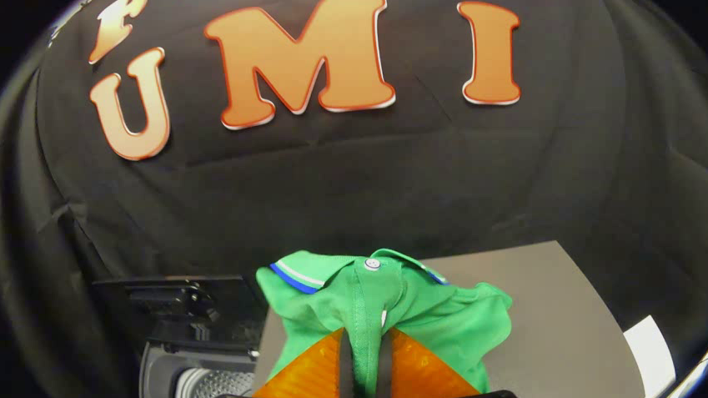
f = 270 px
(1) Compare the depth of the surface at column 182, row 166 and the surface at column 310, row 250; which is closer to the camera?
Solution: The surface at column 182, row 166
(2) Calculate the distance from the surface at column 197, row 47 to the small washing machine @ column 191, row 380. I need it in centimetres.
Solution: About 88.3 cm
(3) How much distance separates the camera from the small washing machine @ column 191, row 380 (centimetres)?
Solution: About 39.3 cm
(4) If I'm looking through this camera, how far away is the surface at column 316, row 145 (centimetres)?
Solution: About 57.9 cm
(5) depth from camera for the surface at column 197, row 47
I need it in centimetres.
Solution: About 43.1 cm
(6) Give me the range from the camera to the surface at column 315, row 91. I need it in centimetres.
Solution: About 51.9 cm
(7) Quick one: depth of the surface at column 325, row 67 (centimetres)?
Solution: About 49.4 cm
